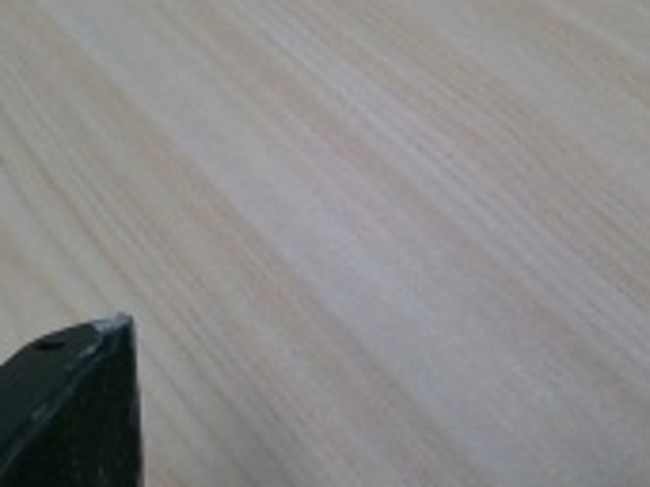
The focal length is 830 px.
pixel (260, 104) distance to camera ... 17.0cm
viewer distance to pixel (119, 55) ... 18.1cm
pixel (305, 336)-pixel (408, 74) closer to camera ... pixel (305, 336)
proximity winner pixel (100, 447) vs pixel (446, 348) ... pixel (100, 447)
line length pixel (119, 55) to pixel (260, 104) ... 3.5cm
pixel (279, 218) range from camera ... 15.4cm
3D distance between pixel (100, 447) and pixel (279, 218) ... 7.7cm
